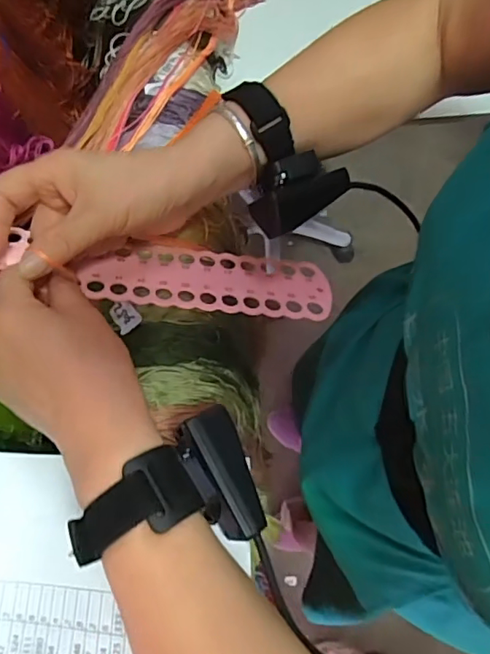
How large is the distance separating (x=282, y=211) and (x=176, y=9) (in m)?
0.26

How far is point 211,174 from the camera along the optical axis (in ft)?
1.11

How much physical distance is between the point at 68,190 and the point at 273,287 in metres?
0.16

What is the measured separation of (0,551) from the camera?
35.3 cm

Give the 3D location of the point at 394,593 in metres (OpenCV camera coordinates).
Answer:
(0.111, 0.198, 0.427)

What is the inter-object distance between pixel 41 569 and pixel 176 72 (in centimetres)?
39.9

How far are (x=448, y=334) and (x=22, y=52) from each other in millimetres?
457

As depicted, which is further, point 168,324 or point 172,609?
point 168,324

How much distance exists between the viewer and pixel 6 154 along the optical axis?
1.424 ft

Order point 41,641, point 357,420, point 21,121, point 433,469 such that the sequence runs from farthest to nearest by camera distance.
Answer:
1. point 21,121
2. point 357,420
3. point 41,641
4. point 433,469

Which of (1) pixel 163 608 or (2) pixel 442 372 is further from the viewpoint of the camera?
(2) pixel 442 372

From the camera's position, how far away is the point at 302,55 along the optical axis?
0.36 meters

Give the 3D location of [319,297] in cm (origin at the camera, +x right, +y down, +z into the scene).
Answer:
(5.5, -2.2, 40.2)

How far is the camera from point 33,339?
27.7cm

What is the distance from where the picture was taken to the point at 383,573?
16.77 inches

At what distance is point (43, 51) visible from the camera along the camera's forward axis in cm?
51.1

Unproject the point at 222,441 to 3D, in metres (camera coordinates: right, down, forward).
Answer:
(-0.013, 0.064, 0.307)

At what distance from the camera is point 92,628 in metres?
0.33

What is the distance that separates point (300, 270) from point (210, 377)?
0.11 metres

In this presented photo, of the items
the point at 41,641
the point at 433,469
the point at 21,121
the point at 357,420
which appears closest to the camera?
the point at 433,469

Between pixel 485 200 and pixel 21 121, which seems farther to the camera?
pixel 21 121

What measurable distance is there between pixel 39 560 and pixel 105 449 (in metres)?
0.15

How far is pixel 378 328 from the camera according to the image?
43.4cm
